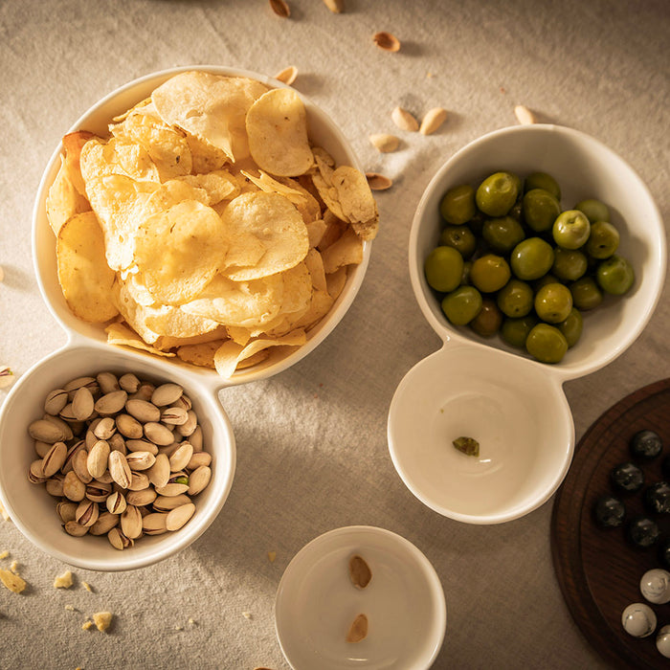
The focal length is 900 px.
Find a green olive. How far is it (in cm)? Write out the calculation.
Position in the image: (531, 258)
Endpoints: (515, 275), (547, 242)
Apparent span = sqrt((547 - 515)^2 + (275 - 242)^2) = 46 px
Actual span: about 2.5 cm
Depth = focal length * actual span / apparent span = 900 * 2.5 / 46 = 48.9 cm
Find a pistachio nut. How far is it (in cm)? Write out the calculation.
Position in the image: (98, 458)
Endpoints: (93, 477), (102, 439)
Apparent span = sqrt((102 - 93)^2 + (477 - 439)^2) = 39 px
Actual span: about 2.0 cm
Depth = focal length * actual span / apparent span = 900 * 2.0 / 39 = 46.2 cm
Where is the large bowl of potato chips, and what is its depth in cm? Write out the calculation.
Position in the image: (203, 224)
Endpoints: (36, 212), (375, 233)
Apparent span = sqrt((375 - 36)^2 + (233 - 212)^2) = 340 px
Actual span: about 17.0 cm
Depth = focal length * actual span / apparent span = 900 * 17.0 / 340 = 45.0 cm
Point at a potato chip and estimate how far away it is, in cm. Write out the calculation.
Position in the image: (210, 108)
Endpoints: (156, 89), (244, 121)
Apparent span = sqrt((244 - 156)^2 + (121 - 89)^2) = 94 px
Actual span: about 4.7 cm
Depth = focal length * actual span / apparent span = 900 * 4.7 / 94 = 45.0 cm
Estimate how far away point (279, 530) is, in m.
0.52
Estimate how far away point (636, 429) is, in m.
0.51
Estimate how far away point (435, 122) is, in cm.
52.8
